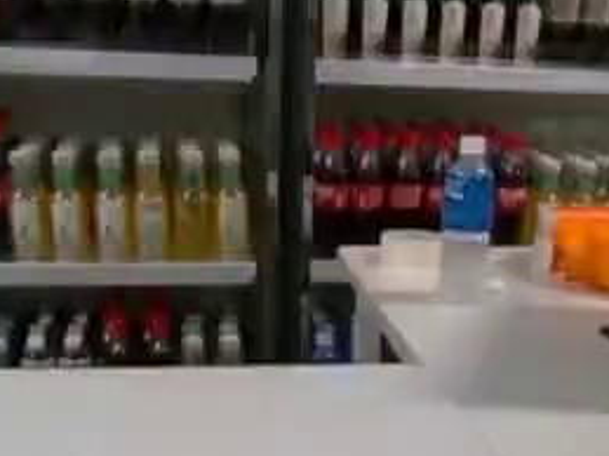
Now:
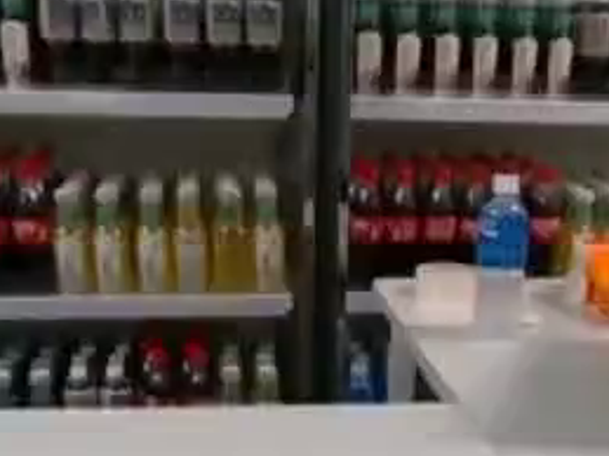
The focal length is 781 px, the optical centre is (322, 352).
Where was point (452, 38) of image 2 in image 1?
[420, 1]
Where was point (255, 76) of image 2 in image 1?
[217, 37]
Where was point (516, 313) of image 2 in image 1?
[481, 279]
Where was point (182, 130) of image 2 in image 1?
[142, 94]
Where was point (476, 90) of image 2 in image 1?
[442, 55]
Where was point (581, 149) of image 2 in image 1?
[548, 118]
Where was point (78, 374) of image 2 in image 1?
[35, 344]
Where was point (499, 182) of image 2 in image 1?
[465, 149]
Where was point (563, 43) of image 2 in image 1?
[531, 9]
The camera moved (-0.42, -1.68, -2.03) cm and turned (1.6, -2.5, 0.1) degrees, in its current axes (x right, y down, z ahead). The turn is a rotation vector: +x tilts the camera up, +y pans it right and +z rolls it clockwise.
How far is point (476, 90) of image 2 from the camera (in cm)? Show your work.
Same point in image 1: (442, 55)
Lens distortion: small
Corrected for the turn = (442, 55) rotated by (-1.6, 2.5, -0.1) degrees = (475, 77)
Disparity in y = 77 - 90 = -13 px
Pixels from centre = 77 - 352 = -275 px
Depth = (focal length · move down - pixels from centre · move ahead) / disparity = (781 · (-1.68) - (-275) · (-2.03)) / (-13) = (-1312.08 - 558.25) / (-13) = -1870.33 / (-13) = 143.9 cm
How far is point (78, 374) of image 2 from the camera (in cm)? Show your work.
Same point in image 1: (35, 344)
Lens distortion: small
Corrected for the turn = (35, 344) rotated by (-1.6, 2.5, -0.1) degrees = (73, 366)
Disparity in y = 366 - 374 = -8 px, too small to triangulate
Depth ≈ 146.1 cm
